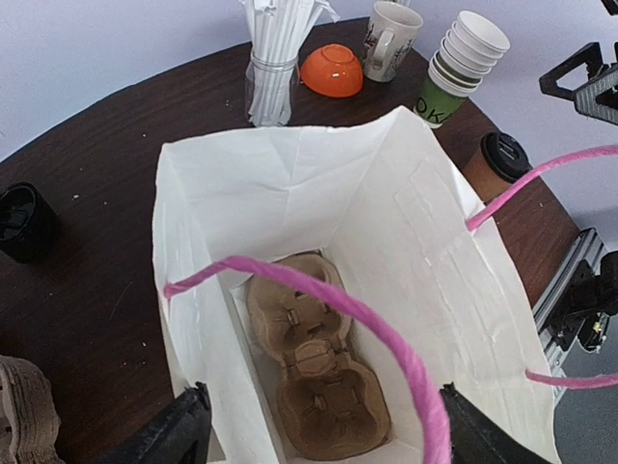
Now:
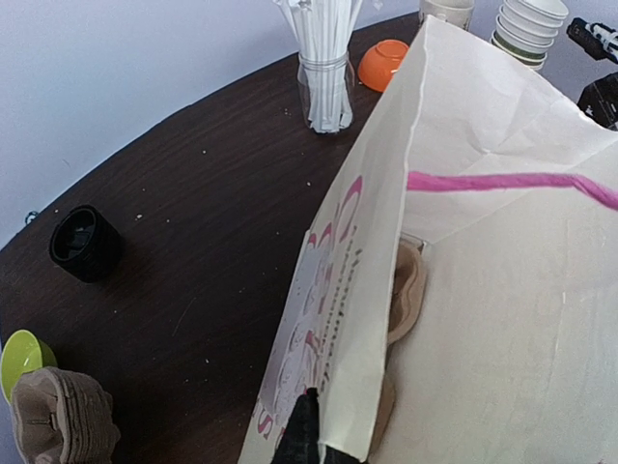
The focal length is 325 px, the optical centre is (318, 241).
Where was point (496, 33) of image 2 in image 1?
[439, 54]
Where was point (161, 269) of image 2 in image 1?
[98, 252]
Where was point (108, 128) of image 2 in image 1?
[49, 101]
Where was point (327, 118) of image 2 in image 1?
[268, 115]
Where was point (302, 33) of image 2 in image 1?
[260, 34]
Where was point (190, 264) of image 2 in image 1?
[127, 248]
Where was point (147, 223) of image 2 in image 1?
[83, 204]
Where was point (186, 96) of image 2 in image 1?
[130, 75]
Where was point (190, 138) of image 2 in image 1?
[131, 120]
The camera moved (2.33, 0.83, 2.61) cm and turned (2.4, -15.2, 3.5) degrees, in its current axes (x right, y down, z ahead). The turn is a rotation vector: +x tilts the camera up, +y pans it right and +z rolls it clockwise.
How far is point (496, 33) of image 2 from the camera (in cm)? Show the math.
Match in image 1: (439, 54)
Lens distortion: too large to triangulate
Depth ≈ 34.4 cm
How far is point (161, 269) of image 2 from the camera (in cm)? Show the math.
Match in image 1: (98, 252)
Lens distortion: too large to triangulate
Depth ≈ 38.5 cm
